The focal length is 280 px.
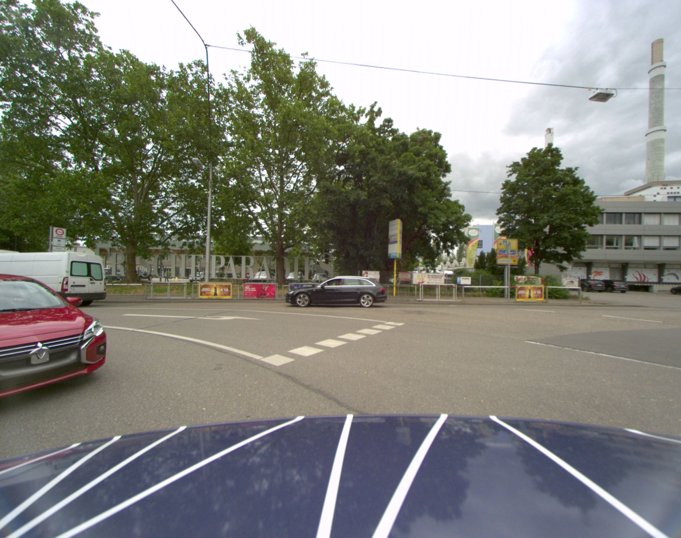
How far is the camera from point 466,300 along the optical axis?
17560 mm

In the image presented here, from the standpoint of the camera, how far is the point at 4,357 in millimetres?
3132

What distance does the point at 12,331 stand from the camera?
3.52 metres

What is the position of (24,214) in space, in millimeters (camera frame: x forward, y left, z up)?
(17302, 18633, 3170)

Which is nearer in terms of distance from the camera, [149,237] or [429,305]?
[429,305]

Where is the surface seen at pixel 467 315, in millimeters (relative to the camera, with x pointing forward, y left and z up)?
(10969, -5137, -1862)

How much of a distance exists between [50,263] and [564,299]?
29097 millimetres

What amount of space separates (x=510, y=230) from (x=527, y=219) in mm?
1517

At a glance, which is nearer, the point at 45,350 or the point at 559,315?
the point at 45,350

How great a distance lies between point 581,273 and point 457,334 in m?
46.6

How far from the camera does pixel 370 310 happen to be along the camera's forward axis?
12123 millimetres

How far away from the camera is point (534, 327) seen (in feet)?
27.7

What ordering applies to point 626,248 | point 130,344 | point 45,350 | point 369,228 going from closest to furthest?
1. point 45,350
2. point 130,344
3. point 369,228
4. point 626,248

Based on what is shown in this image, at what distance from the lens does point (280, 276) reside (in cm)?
2192

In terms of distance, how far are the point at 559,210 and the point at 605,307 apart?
6891 mm

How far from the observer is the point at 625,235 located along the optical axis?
122ft

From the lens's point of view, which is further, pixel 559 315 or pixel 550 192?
pixel 550 192

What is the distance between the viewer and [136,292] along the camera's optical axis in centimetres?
1947

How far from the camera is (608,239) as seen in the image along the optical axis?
39606mm

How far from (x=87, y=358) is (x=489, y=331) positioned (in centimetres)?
847

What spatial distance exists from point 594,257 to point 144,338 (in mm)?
50440

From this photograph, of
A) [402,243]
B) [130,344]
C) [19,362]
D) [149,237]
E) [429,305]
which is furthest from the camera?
[149,237]

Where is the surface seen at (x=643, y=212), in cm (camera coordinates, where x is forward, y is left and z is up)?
(3710, -4194, 782)
